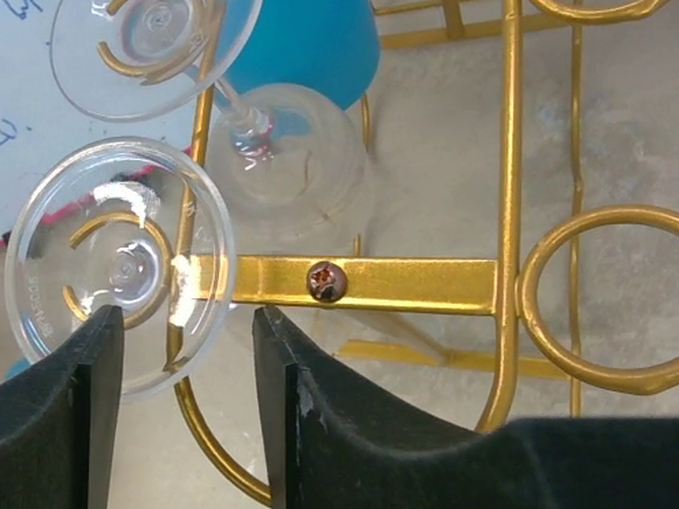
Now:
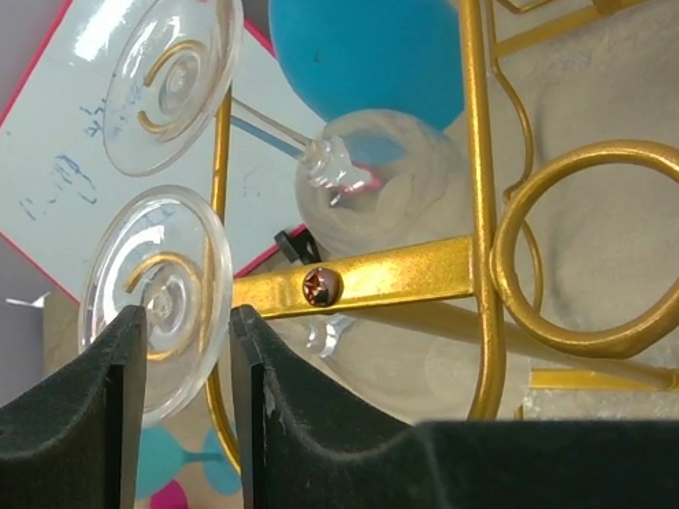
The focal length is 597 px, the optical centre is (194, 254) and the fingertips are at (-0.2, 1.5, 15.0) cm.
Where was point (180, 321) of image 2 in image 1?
[148, 291]
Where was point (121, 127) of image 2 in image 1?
[53, 49]
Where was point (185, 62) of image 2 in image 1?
[170, 1]
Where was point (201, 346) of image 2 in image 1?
[191, 331]
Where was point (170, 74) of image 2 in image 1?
[145, 8]
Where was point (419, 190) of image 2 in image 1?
[332, 173]
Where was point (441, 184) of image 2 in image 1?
[357, 173]
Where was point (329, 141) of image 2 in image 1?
[259, 110]
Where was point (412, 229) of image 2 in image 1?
[308, 206]
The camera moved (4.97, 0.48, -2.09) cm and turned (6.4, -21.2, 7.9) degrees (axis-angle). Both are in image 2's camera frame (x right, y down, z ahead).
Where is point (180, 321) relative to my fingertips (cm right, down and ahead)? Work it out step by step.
Same point in image 1: (148, 291)
Lens distortion: small
Without the rotation = (148, 291) rotated by (-6.4, 21.2, -7.9) degrees = (386, 353)
Parallax in x = 386 - 180 = 206 px
Pixels from centre = 386 - 194 = 192 px
Depth = (focal length × move right - pixels from centre × move ahead) / parallax = (597 × 4.97 - 192 × (-2.09)) / 206 = (2967.09 - (-401.28)) / 206 = 3368.37 / 206 = 16.4 cm
Right of the camera = (x - centre x) × depth / focal length = (180 - 194) × 16.4 / 597 = -0.4 cm
Down from the camera = (y - centre y) × depth / focal length = (321 - 254) × 16.4 / 597 = 1.8 cm
From the fingertips = (right, down, depth) - fingertips = (-0.4, 1.8, 16.4) - (-0.2, 1.5, 15.0) = (-0.2, 0.3, 1.4) cm
Between the fingers? maybe
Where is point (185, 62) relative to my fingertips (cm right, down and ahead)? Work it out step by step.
Same point in image 1: (170, 1)
Lens distortion: small
Without the rotation = (170, 1) rotated by (-6.4, 21.2, -7.9) degrees = (363, 58)
Parallax in x = 363 - 185 = 178 px
Pixels from centre = 363 - 194 = 169 px
Depth = (focal length × move right - pixels from centre × move ahead) / parallax = (597 × 4.97 - 169 × (-2.09)) / 178 = (2967.09 - (-353.21)) / 178 = 3320.3 / 178 = 18.7 cm
Right of the camera = (x - centre x) × depth / focal length = (185 - 194) × 18.7 / 597 = -0.3 cm
Down from the camera = (y - centre y) × depth / focal length = (62 - 254) × 18.7 / 597 = -6.0 cm
From the fingertips = (right, down, depth) - fingertips = (-0.3, -6.0, 18.7) - (-0.2, 1.5, 15.0) = (-0.1, -7.5, 3.7) cm
Between the fingers? no
